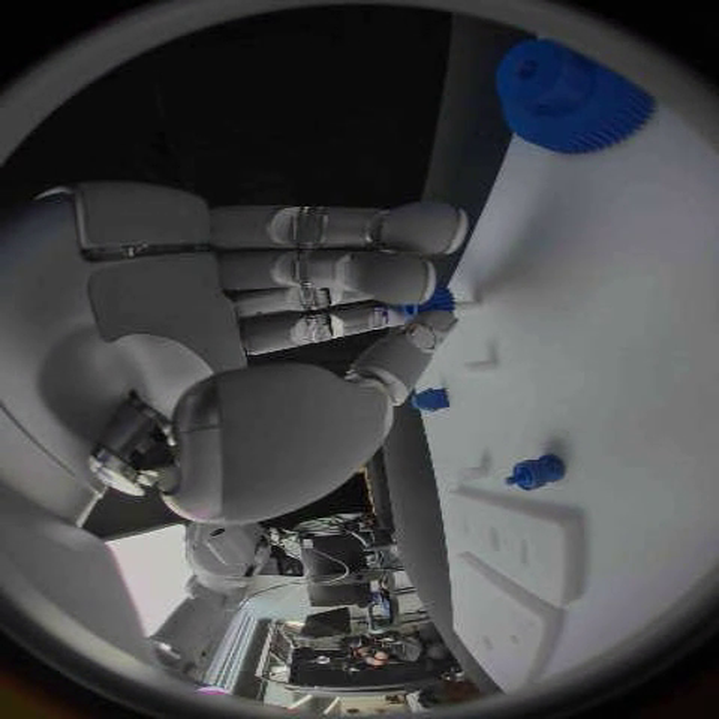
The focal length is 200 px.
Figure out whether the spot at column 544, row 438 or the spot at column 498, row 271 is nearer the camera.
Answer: spot at column 544, row 438
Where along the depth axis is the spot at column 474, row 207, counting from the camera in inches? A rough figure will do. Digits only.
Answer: 5
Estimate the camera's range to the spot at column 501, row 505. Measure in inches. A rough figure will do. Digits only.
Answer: 3
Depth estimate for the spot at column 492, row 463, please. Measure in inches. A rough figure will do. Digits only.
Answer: 4
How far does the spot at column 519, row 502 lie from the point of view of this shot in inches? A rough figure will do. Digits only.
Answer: 3
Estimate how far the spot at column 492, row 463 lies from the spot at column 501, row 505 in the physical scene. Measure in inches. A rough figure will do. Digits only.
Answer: 1
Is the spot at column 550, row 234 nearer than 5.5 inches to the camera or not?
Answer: Yes.
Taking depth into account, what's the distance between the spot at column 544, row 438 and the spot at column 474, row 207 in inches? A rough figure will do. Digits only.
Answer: 6
